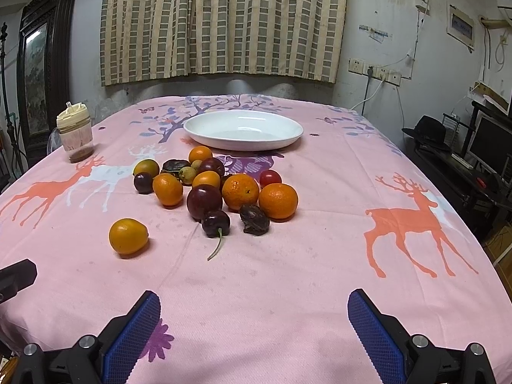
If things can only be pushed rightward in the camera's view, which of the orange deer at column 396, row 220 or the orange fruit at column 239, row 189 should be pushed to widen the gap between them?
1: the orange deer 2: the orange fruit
1: the orange deer

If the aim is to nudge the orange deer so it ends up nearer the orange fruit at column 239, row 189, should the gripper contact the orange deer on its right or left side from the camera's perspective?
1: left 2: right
2: right

